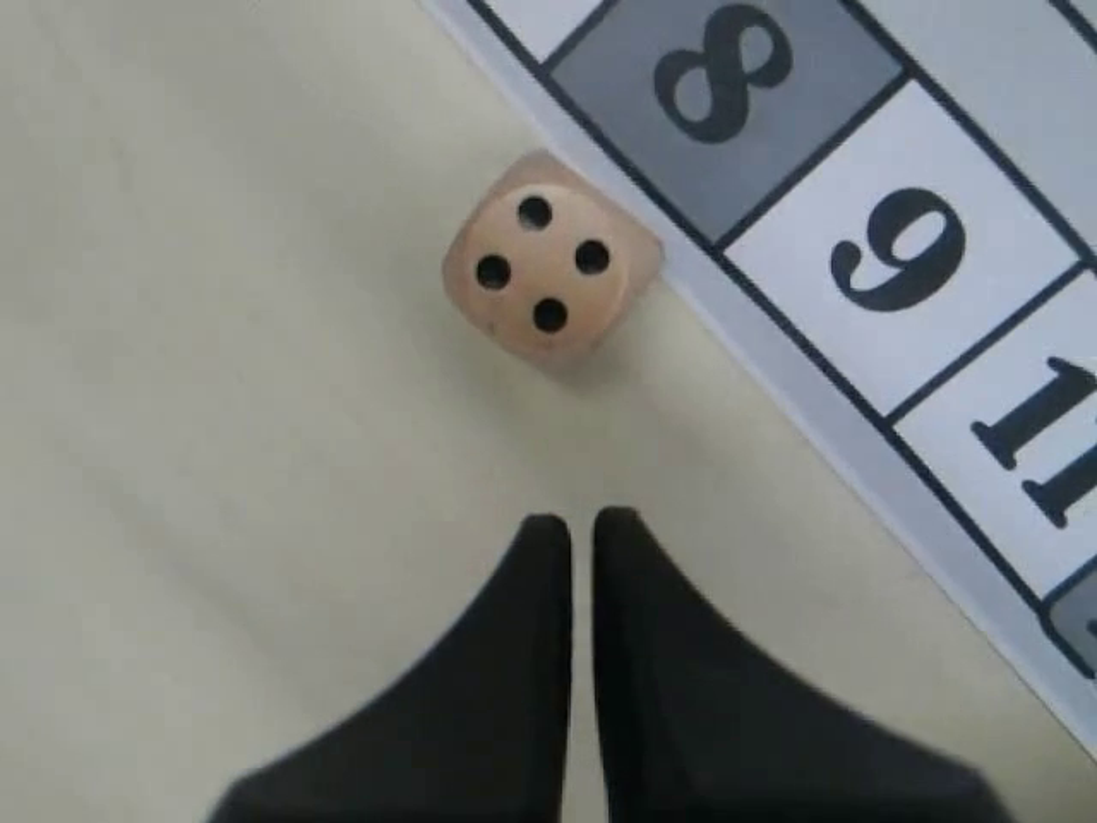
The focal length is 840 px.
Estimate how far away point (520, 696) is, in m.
0.070
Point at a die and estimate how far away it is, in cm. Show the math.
Position in the image: (552, 276)
Endpoints: (475, 210), (619, 323)
Size in the image = sqrt((619 - 475)^2 + (323 - 210)^2) = 183 px
True size: about 3.0 cm
Depth = focal length * true size / size in the image = 840 * 3.0 / 183 = 13.8 cm
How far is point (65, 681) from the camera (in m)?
0.190
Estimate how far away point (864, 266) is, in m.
0.158
